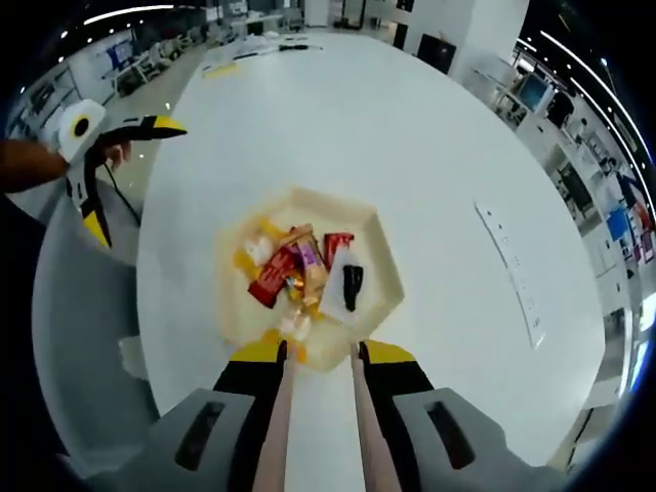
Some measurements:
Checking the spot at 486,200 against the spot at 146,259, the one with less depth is the spot at 146,259.
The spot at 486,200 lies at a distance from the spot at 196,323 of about 20.7 inches.
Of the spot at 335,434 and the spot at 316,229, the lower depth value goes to the spot at 335,434.
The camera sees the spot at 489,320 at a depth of 9.4 inches.
